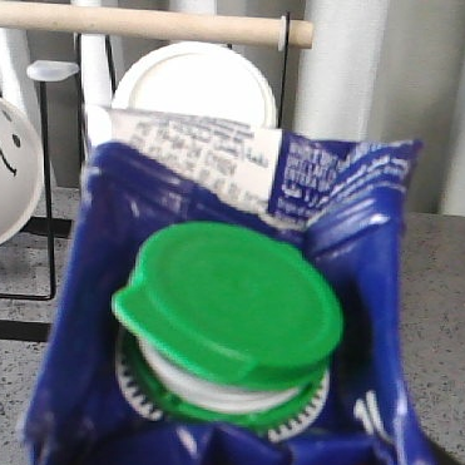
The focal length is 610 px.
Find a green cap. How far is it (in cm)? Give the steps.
Pixel: (227, 300)
Opposite edges: (137, 260), (331, 351)
Size in pixels = √((331 − 137)² + (351 − 260)²) = 214 px
Physical size ≈ 2.7 cm
Distance = focal length × physical size / size in pixels = 610 × 2.7 / 214 = 7.7 cm
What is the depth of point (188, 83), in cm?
27.9
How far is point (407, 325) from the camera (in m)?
0.402
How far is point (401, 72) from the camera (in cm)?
49.3
